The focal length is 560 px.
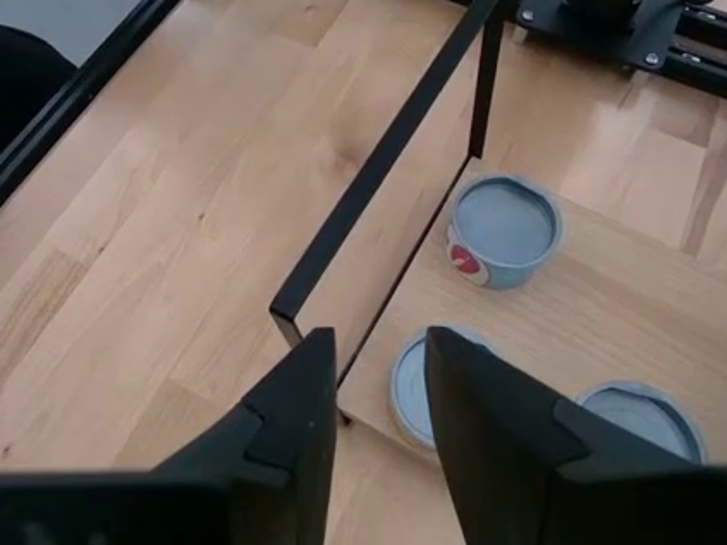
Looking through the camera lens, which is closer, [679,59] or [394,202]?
[394,202]

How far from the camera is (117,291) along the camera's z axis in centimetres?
37.9

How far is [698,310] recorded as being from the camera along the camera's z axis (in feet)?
1.155

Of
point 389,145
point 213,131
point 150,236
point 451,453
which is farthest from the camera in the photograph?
point 213,131

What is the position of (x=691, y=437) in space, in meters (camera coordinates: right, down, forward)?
(0.150, 0.076, 0.260)

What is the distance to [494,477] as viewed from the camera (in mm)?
74

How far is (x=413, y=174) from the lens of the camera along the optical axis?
425mm

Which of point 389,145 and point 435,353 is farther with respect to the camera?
point 389,145

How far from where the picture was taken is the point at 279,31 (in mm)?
478

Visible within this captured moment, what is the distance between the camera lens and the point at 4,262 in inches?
15.12

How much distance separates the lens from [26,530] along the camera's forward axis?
32mm

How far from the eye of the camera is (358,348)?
36.6cm

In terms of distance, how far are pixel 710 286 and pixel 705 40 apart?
0.266 metres

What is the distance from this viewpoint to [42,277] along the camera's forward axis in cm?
38.0

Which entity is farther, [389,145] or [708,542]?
[389,145]

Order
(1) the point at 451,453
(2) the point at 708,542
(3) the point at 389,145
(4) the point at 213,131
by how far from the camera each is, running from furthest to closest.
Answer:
(4) the point at 213,131 > (3) the point at 389,145 > (1) the point at 451,453 > (2) the point at 708,542

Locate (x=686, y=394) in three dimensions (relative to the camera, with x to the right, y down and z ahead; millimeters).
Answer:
(186, 70, 328)

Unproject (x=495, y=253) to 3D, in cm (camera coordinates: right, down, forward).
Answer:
(7.8, -1.1, 33.1)

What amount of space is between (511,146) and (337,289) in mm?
182

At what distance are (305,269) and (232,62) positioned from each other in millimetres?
329

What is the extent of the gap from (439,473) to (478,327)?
0.306ft

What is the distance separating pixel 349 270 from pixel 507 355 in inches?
4.85

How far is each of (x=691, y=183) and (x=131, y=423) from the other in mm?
442
